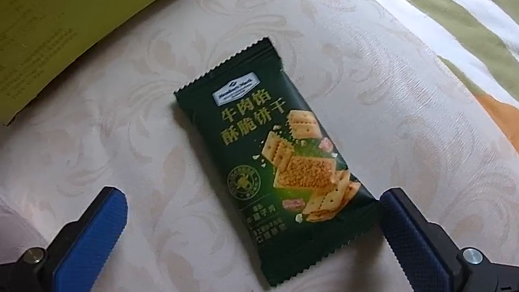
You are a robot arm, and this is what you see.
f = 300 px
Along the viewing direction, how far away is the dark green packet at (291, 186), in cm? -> 10.9 cm.
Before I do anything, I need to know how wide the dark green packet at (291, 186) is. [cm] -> 4.4 cm.
